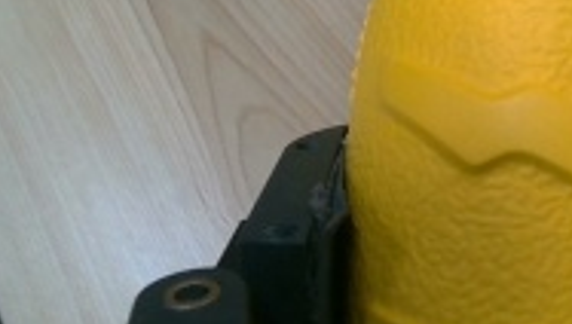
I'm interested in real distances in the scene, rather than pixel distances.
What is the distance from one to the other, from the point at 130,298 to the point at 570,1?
17.6 centimetres

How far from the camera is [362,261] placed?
0.076m

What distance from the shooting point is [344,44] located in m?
0.201

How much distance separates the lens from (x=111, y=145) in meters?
0.226

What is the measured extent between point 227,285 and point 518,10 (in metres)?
0.041

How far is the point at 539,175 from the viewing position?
2.45 inches

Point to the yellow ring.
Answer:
(515, 81)

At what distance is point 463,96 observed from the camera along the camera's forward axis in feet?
0.210

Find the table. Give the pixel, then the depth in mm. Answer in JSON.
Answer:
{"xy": [90, 50], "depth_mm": 239}

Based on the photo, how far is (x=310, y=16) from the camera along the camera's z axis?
20.8 centimetres

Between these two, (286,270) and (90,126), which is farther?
(90,126)

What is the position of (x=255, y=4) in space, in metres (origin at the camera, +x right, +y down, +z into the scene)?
(-0.009, -0.050, 0.217)

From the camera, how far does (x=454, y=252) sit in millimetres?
66

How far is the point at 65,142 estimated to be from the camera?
9.18 inches

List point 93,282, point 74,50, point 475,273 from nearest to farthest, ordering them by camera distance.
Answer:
point 475,273 → point 93,282 → point 74,50

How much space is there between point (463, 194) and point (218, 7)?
0.559 ft

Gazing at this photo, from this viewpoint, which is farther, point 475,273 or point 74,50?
point 74,50

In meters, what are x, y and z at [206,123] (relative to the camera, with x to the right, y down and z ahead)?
(-0.023, -0.012, 0.214)

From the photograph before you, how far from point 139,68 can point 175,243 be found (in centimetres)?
6.0
